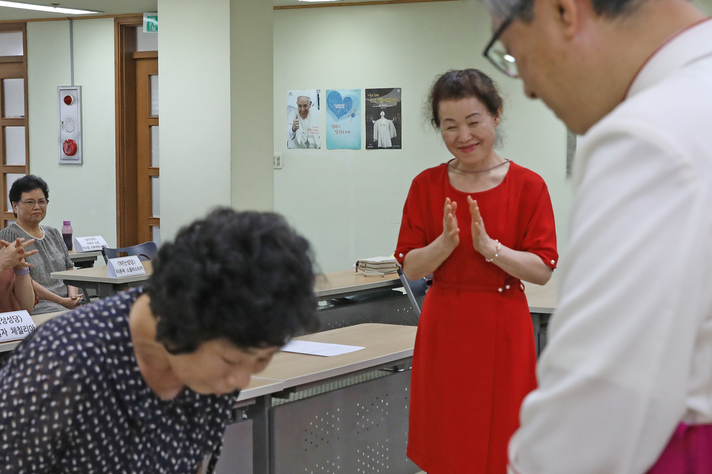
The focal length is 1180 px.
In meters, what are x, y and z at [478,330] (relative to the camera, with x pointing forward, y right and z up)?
(3.72, 0.39, -0.30)

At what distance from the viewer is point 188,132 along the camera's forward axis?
9.50 metres

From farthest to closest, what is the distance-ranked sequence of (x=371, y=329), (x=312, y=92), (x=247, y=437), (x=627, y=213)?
1. (x=312, y=92)
2. (x=371, y=329)
3. (x=247, y=437)
4. (x=627, y=213)

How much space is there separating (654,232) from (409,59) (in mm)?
10895

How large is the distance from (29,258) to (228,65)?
3166 mm

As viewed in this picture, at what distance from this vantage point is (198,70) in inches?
372

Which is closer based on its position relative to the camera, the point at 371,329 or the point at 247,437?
the point at 247,437

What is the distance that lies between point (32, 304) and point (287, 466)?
2.26 metres

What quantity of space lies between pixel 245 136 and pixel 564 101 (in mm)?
8321

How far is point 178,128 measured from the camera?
31.3 ft

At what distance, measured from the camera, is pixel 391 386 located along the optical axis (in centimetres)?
449

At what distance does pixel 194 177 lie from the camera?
9480 millimetres

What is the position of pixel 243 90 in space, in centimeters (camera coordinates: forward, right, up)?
(942, -89, 115)

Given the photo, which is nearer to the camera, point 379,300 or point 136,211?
point 379,300

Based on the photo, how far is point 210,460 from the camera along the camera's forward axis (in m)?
1.95

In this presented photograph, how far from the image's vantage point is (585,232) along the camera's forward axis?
1.07 m

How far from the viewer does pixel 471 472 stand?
12.1 feet

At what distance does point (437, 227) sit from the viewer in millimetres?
3822

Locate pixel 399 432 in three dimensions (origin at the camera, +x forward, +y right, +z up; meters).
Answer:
(4.53, 0.17, -0.76)

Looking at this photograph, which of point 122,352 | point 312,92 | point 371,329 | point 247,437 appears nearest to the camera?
point 122,352

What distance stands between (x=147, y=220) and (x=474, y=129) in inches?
398

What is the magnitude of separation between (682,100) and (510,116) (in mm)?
10239
